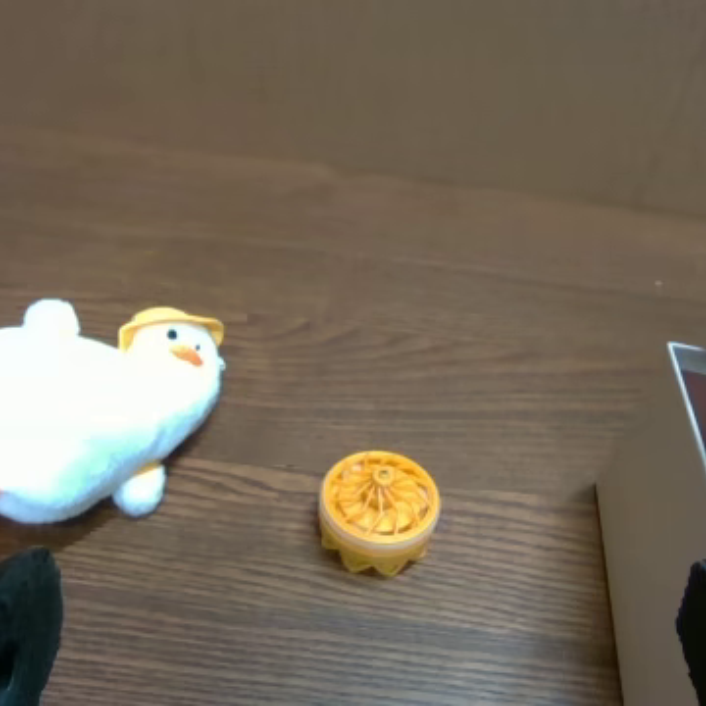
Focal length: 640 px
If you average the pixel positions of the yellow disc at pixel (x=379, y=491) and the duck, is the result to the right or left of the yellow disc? Left
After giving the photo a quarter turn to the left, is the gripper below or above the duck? Above
